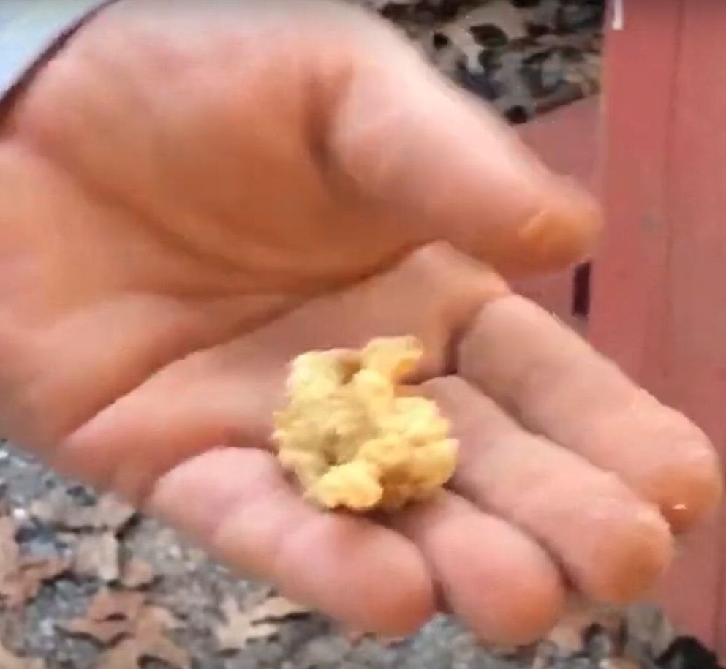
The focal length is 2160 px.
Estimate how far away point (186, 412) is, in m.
0.468
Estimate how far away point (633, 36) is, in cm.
59.6
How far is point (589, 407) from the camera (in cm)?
43.8
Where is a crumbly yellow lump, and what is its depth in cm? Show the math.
Position in the image: (363, 429)
Edges: (292, 362), (433, 493)
Size in pixels = √((433 − 292)² + (493 − 362)²) = 192 px
Physical size ≈ 3.9 cm
Distance from the camera = focal length × physical size / size in pixels = 2160 × 3.9 / 192 = 43.9 cm
